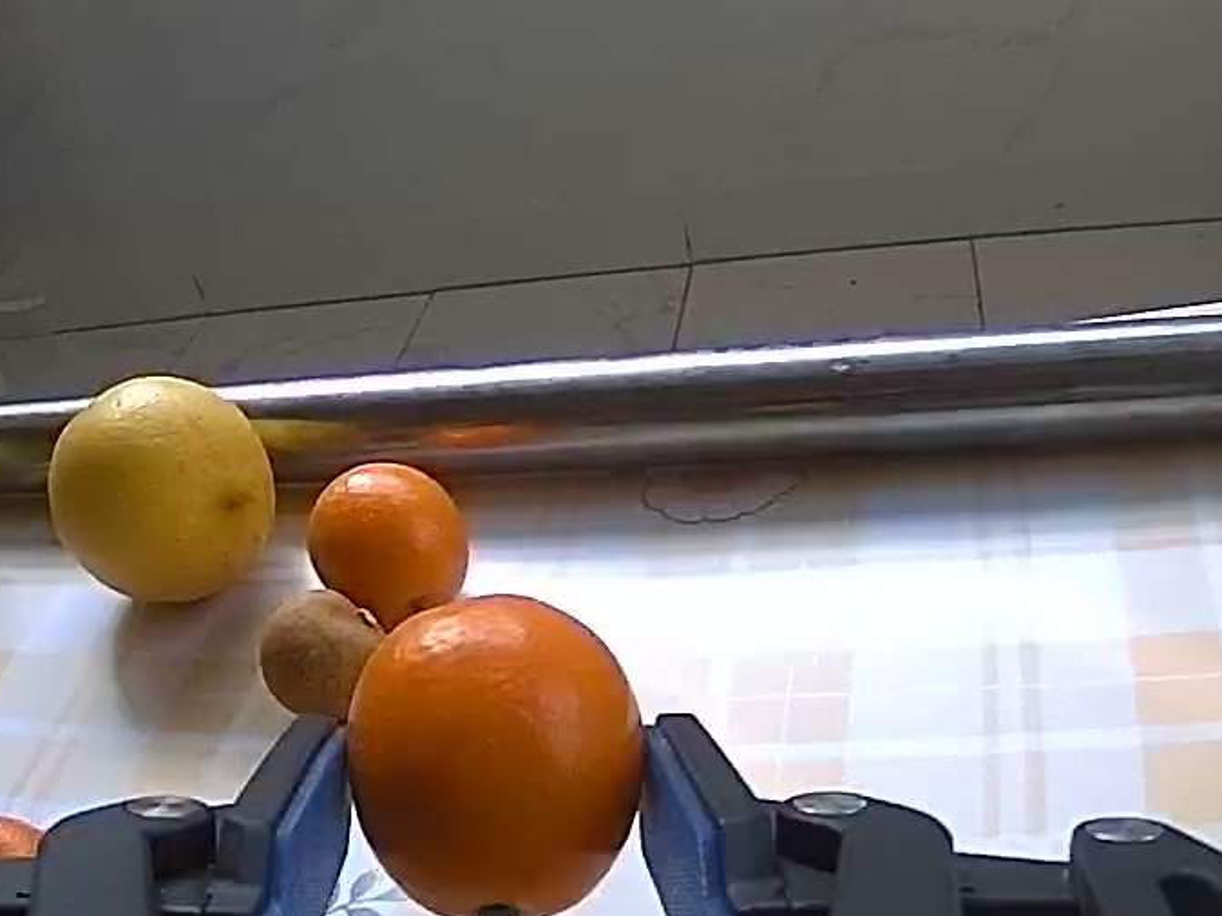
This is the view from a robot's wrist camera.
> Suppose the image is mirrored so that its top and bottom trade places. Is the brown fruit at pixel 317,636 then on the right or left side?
left
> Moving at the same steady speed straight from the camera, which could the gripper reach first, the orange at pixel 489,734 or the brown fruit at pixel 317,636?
the orange
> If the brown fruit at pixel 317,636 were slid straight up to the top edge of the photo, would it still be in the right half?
no
